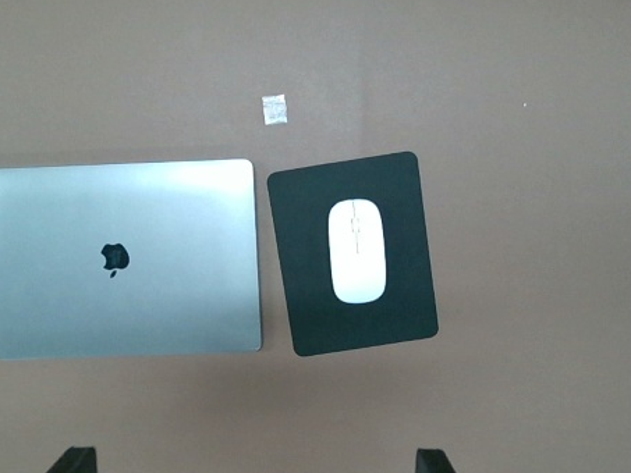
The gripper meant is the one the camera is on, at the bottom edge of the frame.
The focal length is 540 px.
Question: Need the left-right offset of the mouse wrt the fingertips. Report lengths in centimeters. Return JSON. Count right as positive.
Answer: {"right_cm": 8.2}

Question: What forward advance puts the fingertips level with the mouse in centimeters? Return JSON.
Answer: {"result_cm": 43.3}

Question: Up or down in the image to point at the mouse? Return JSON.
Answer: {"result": "up"}

